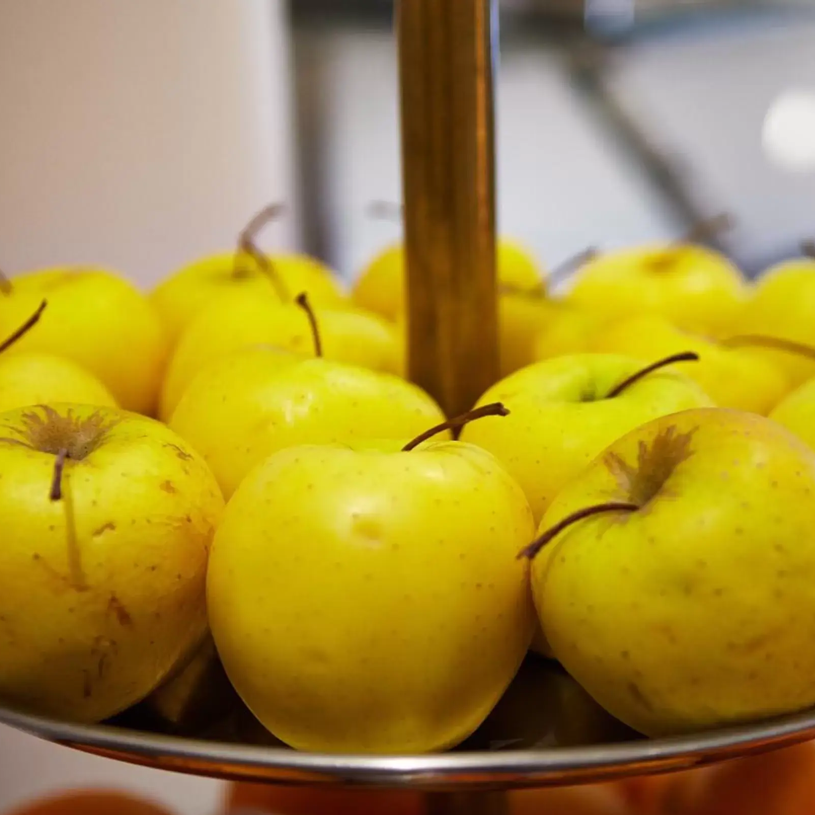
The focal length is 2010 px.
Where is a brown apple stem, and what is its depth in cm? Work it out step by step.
Location: (567, 521)
Edges: (517, 553), (635, 503)
Apparent size = √((635 - 517)² + (553 - 503)²) = 128 px
Physical size ≈ 2.6 cm
Depth = focal length · physical size / apparent size = 2010 · 2.6 / 128 = 40.8 cm
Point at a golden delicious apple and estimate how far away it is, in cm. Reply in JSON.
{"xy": [702, 576], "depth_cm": 40.6}
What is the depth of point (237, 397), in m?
0.460
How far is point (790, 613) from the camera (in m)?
0.408
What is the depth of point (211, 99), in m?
0.709
